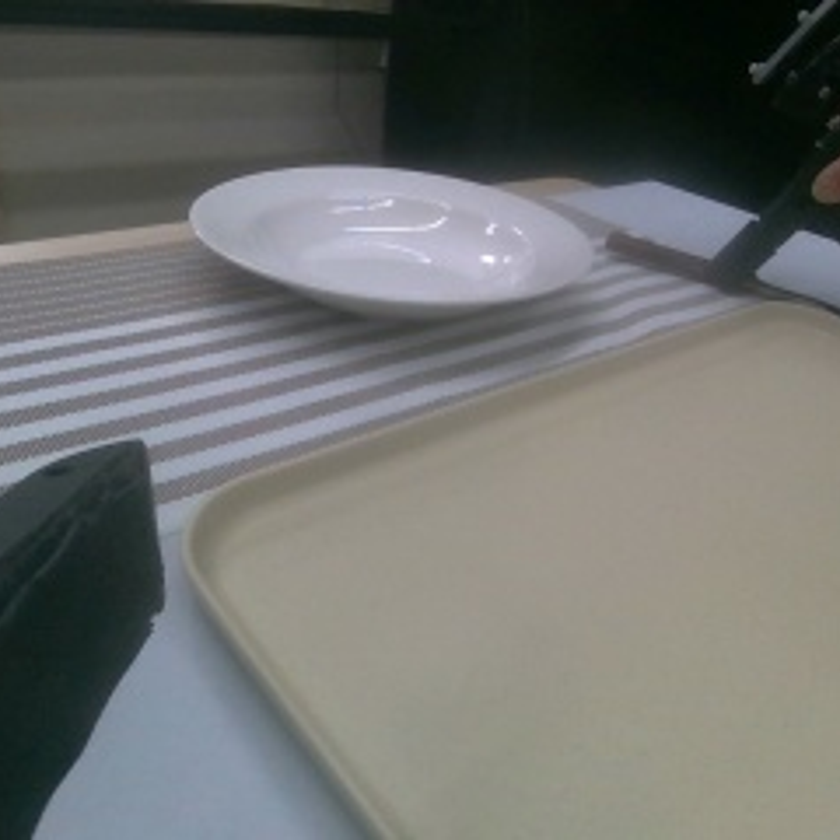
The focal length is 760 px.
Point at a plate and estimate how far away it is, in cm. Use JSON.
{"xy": [397, 239], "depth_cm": 46.4}
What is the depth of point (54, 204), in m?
1.422
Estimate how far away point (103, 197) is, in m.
1.474
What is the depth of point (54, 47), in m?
1.311
